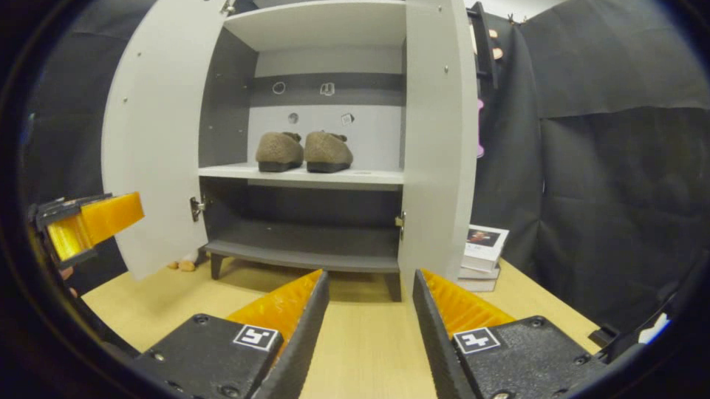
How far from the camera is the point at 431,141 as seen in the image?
0.265 meters

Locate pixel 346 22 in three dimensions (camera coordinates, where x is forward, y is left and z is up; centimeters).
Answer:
(44.6, 3.5, 51.5)

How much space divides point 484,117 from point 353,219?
0.766 meters

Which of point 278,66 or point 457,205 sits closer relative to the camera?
point 457,205

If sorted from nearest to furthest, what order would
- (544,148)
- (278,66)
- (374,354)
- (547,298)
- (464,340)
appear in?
(464,340) < (374,354) < (547,298) < (278,66) < (544,148)

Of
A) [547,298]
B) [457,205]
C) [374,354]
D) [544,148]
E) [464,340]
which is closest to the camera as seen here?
[464,340]

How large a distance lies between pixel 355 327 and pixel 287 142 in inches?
17.00

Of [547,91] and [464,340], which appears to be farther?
[547,91]

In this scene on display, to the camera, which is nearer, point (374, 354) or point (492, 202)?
point (374, 354)

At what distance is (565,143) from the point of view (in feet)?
2.297

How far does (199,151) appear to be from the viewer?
1.476 ft

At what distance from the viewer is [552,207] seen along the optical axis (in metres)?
0.851

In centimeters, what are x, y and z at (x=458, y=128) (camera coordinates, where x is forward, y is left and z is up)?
(18.1, -8.9, 6.9)

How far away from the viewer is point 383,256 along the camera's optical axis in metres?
0.475

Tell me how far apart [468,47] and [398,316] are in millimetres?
510

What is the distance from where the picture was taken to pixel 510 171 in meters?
0.922

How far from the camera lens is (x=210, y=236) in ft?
1.630

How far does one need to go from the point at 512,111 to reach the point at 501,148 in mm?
214

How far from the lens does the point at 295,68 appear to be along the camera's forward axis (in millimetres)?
632

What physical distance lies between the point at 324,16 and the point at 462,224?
609 millimetres

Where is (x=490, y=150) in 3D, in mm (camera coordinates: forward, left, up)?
(909, -607, 240)

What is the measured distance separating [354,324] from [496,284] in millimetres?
445

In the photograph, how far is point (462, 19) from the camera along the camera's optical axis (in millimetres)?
148
